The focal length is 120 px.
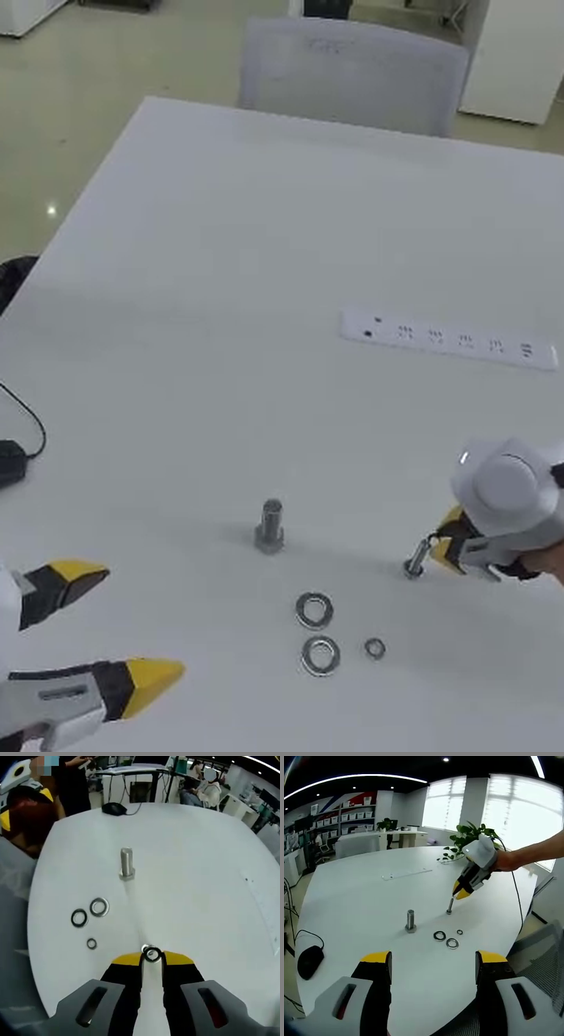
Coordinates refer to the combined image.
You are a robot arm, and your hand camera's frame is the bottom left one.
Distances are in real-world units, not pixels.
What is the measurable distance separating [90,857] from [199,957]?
0.311m

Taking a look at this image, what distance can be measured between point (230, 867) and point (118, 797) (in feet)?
6.635

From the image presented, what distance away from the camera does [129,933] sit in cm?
19.6

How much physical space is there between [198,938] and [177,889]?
0.344 feet

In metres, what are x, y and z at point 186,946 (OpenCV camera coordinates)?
(0.079, 0.086, 0.188)

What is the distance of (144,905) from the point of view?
0.723 ft

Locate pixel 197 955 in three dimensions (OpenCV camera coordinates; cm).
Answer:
(9.8, 10.4, 18.0)

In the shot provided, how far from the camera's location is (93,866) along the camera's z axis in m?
0.257

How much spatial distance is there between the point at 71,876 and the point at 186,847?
298mm

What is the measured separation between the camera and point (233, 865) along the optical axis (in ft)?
0.962

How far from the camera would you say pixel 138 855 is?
0.910ft

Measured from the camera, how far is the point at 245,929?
7.93 inches

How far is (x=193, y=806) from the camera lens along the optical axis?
1.611ft

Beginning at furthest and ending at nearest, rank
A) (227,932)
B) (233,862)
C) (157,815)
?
(157,815) > (233,862) > (227,932)

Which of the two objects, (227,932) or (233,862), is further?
(233,862)

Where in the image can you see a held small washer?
(152, 955)

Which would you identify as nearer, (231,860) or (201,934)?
(201,934)

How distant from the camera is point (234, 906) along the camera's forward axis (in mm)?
228
